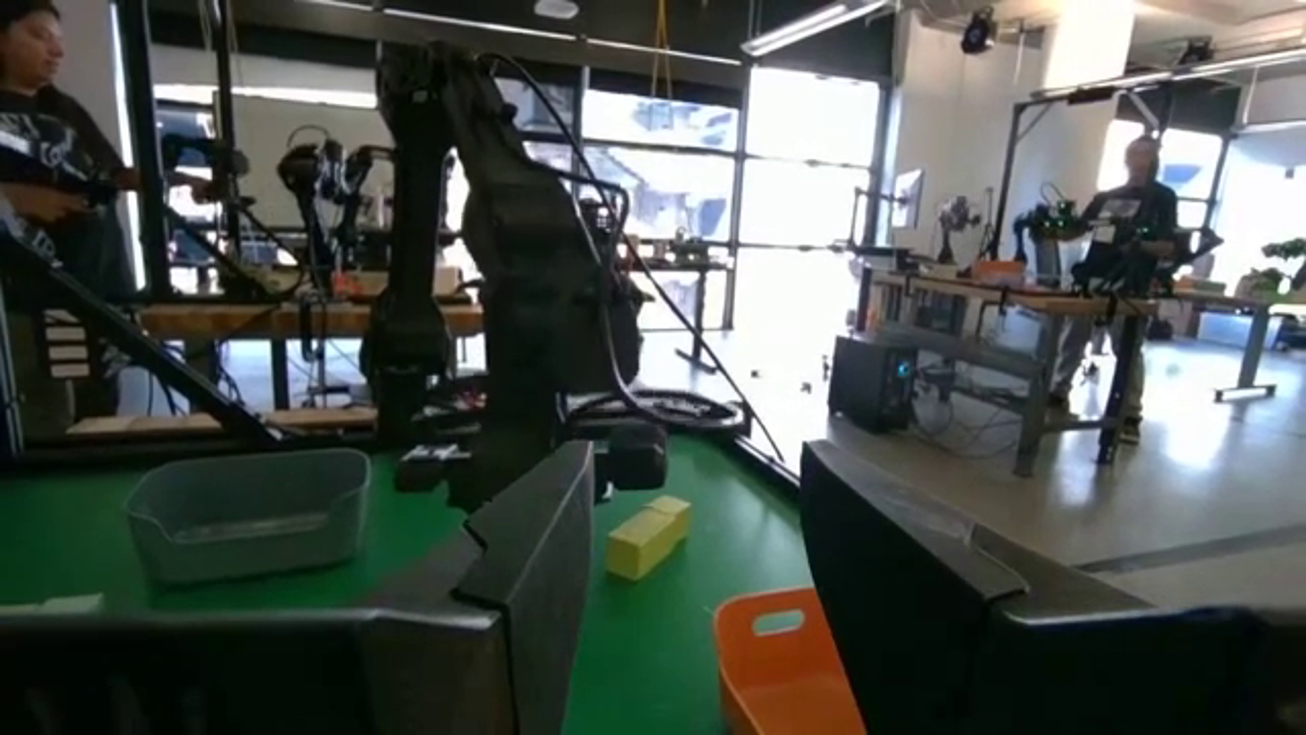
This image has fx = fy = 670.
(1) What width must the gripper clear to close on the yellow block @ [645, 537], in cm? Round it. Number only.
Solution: 4
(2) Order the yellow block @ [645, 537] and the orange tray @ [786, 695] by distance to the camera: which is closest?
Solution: orange tray
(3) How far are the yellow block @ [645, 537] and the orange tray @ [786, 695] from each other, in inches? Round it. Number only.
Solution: 7
